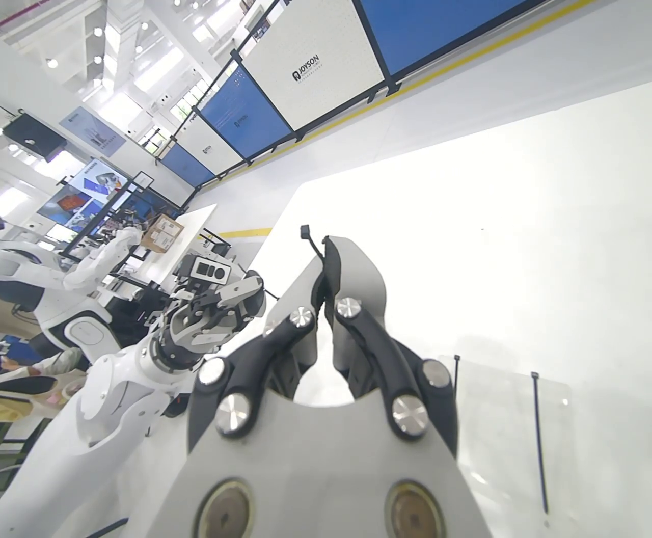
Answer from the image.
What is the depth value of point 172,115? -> Approximately 432 cm
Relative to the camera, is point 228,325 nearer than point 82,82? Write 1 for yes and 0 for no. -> 1
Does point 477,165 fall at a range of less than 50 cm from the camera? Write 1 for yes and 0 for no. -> 1
